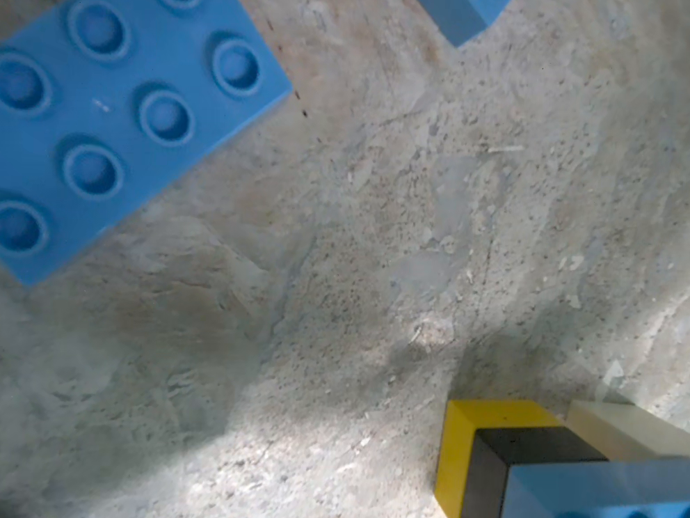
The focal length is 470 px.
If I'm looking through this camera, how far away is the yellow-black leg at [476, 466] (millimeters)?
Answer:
Around 121 millimetres.
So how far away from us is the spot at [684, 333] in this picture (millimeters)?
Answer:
157 millimetres, roughly.
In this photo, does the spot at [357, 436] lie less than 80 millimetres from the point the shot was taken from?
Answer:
no
